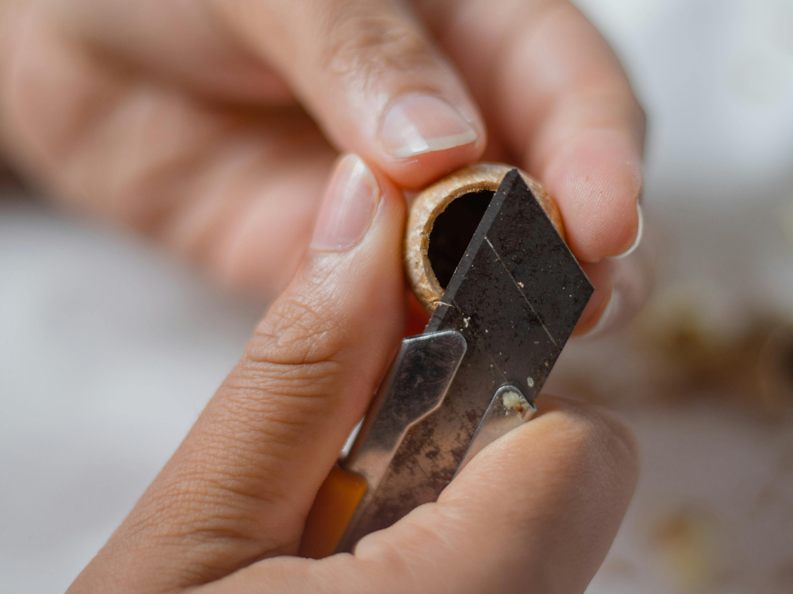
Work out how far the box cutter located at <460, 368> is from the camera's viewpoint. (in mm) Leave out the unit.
152
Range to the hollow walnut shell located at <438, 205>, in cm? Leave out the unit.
15.9
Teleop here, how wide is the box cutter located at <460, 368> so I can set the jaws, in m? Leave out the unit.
0.023
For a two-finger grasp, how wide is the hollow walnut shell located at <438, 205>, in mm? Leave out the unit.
24
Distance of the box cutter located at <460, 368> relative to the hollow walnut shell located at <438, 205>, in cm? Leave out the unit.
2.7
